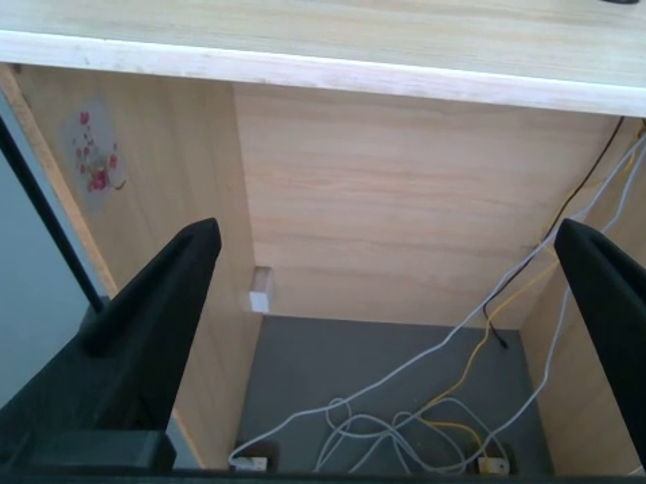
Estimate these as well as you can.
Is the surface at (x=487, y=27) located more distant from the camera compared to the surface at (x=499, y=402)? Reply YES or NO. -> NO
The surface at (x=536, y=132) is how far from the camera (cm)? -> Around 78.1 cm
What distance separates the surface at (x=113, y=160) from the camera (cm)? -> Around 42.2 cm
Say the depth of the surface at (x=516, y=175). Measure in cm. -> Around 84.8 cm
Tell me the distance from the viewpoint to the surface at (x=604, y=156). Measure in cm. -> Around 79.1 cm
